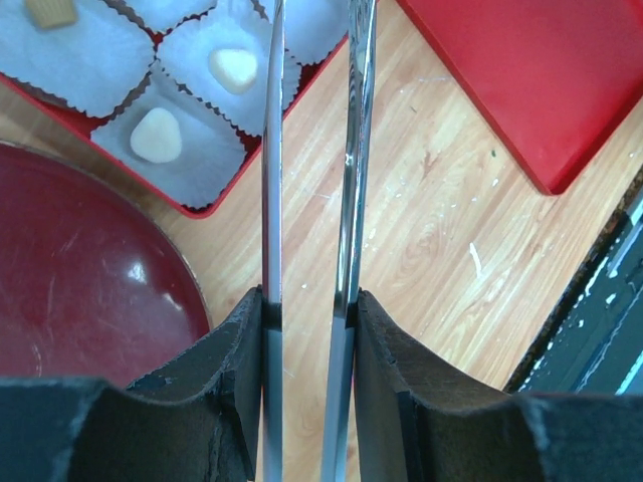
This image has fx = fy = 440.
depth of point 85,157: 0.284 m
distance from camera to point 533,382: 0.440 m
point 599,249 range from camera: 0.452 m
relative depth point 475,300 wrt point 241,182: 0.082 m
deeper object, point 422,36 vs point 112,323: Point 422,36
point 241,182 to point 422,36 dist: 0.185 m
